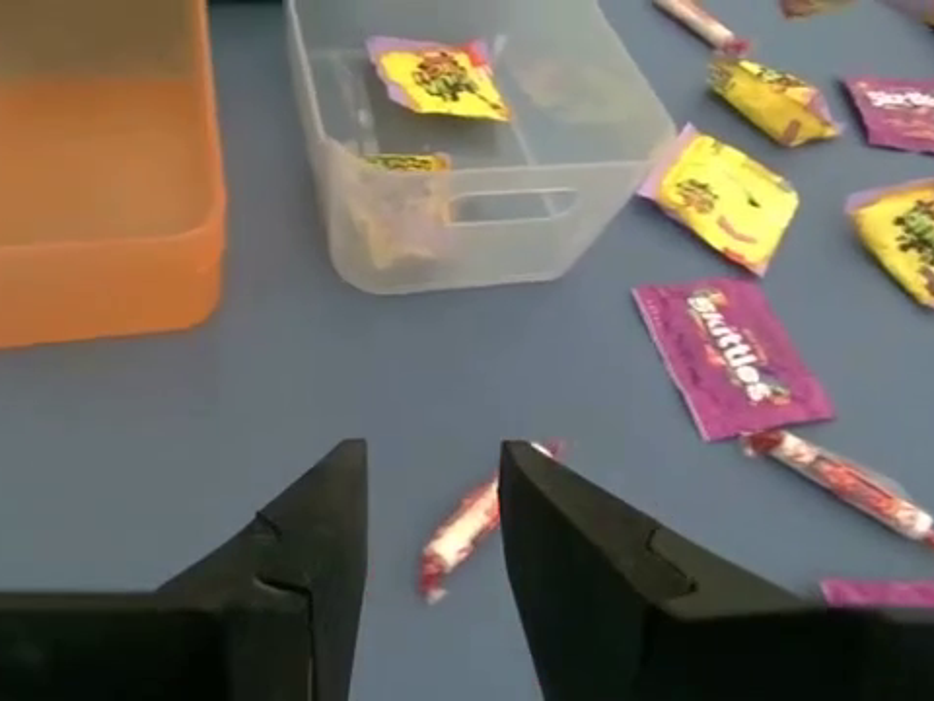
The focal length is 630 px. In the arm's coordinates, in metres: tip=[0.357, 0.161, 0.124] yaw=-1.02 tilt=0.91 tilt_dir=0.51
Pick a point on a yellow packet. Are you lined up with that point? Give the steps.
Yellow packet: pixel (779, 104)
Going straight down, the gripper lands at: (390, 604)
Gap right in the image ≈ 0.233 m
Gap up in the image ≈ 0.283 m
Image right, in the arm's axes = (cos(yaw), sin(yaw)) = (cos(-1.02), sin(-1.02)) = (0.523, -0.852)
Image up, in the arm's axes = (-sin(yaw), cos(yaw)) = (0.852, 0.523)
Move = gap right * image right + gap up * image up = 0.233 * (0.523, -0.852) + 0.283 * (0.852, 0.523) = (0.363, -0.051) m
Goal = tip + move = (0.357, 0.161) + (0.363, -0.051) = (0.720, 0.110) m
Length of the move = sqrt(0.363^2 + (-0.051)^2) = 0.367 m
Lined up (within 0.02 m)? 0.367 >= 0.02, so no
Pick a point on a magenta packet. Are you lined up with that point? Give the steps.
Magenta packet: pixel (746, 380)
Going straight down, the gripper lands at: (390, 604)
Gap right in the image ≈ 0.164 m
Gap up in the image ≈ 0.100 m
Image right, in the arm's axes = (cos(yaw), sin(yaw)) = (cos(-1.02), sin(-1.02)) = (0.523, -0.852)
Image up, in the arm's axes = (-sin(yaw), cos(yaw)) = (0.852, 0.523)
Move = gap right * image right + gap up * image up = 0.164 * (0.523, -0.852) + 0.100 * (0.852, 0.523) = (0.171, -0.087) m
Goal = tip + move = (0.357, 0.161) + (0.171, -0.087) = (0.528, 0.074) m
Length of the move = sqrt(0.171^2 + (-0.087)^2) = 0.192 m
Lined up (within 0.02 m)? 0.192 >= 0.02, so no
